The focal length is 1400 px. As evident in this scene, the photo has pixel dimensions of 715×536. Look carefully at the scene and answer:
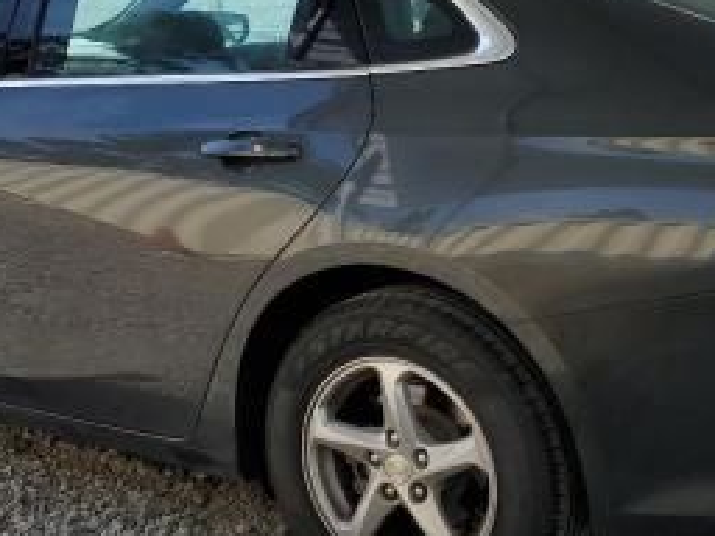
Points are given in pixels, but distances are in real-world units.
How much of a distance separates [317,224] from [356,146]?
0.18 meters

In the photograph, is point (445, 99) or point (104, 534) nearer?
point (445, 99)

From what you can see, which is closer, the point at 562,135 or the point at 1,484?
the point at 562,135

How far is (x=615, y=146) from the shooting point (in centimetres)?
263

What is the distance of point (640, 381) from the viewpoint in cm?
262

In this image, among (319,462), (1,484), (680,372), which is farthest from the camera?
(1,484)

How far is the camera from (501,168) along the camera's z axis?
2.72 metres

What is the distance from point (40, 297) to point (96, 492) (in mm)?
671

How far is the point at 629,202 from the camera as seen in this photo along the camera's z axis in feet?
8.50

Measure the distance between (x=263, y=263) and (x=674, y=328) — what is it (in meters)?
0.90

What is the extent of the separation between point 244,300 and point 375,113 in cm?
51

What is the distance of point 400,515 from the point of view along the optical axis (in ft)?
10.1

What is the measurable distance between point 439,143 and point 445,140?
0.04ft

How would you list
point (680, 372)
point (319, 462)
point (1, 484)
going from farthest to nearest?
point (1, 484) → point (319, 462) → point (680, 372)

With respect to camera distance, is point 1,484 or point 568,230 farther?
point 1,484

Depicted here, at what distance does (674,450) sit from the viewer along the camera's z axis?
2639 mm

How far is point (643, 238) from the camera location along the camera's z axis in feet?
8.45

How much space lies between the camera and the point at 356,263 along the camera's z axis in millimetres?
2879

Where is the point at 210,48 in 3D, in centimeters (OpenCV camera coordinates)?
(-34, -51, 321)

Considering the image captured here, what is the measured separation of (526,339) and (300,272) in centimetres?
53

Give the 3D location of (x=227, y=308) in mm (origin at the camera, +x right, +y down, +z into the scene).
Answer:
(-288, 89, 3098)

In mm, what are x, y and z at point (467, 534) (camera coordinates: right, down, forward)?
(232, 561, 2958)

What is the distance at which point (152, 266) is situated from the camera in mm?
3210
